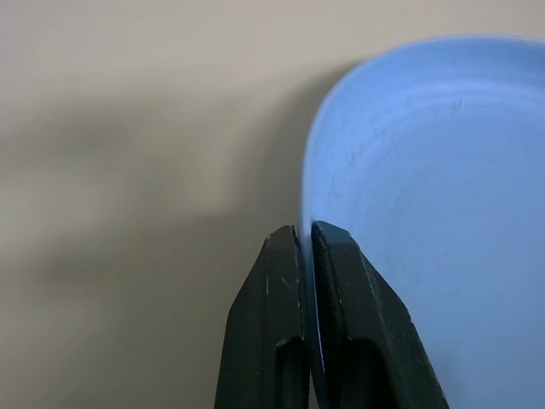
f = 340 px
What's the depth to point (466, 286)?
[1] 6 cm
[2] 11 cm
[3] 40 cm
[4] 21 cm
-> 2
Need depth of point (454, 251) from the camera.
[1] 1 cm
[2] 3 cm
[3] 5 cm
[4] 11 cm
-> 4
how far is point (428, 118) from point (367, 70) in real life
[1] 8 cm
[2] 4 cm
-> 2
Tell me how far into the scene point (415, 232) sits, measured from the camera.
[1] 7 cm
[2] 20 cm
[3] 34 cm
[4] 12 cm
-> 4
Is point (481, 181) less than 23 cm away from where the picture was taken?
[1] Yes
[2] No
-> 1
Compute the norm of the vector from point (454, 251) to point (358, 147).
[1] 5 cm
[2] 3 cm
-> 1
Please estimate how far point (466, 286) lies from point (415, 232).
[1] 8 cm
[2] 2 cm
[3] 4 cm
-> 2
